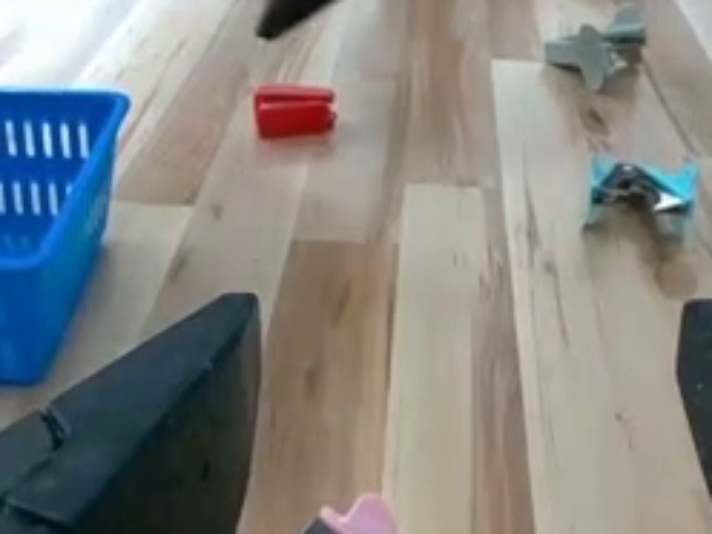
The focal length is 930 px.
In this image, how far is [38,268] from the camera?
28.0cm

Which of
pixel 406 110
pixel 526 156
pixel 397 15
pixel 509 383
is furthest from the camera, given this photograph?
pixel 397 15

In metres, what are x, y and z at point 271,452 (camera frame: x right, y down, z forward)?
(-0.026, 0.057, 0.296)

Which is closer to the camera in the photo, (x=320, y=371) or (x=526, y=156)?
(x=320, y=371)

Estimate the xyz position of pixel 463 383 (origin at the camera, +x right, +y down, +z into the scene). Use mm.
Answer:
(37, 39, 321)

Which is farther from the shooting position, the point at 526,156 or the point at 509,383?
the point at 526,156

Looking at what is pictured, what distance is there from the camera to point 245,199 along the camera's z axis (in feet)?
1.352

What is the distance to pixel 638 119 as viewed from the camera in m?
0.482

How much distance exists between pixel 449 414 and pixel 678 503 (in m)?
0.076

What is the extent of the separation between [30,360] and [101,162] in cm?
7.4

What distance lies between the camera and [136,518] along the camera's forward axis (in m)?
0.070

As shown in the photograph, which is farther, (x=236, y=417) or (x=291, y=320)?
(x=291, y=320)

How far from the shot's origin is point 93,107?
0.358 meters

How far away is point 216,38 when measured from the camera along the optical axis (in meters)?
0.561

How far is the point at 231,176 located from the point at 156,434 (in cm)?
36.1

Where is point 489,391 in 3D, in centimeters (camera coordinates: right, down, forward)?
(4.6, 4.2, 31.8)

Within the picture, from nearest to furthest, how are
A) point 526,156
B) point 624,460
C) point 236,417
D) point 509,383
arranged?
point 236,417 < point 624,460 < point 509,383 < point 526,156

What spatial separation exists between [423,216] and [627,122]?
14.9 cm

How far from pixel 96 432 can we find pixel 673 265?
0.341 meters

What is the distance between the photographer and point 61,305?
0.323 m

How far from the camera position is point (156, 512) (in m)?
0.074

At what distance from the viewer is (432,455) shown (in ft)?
0.970
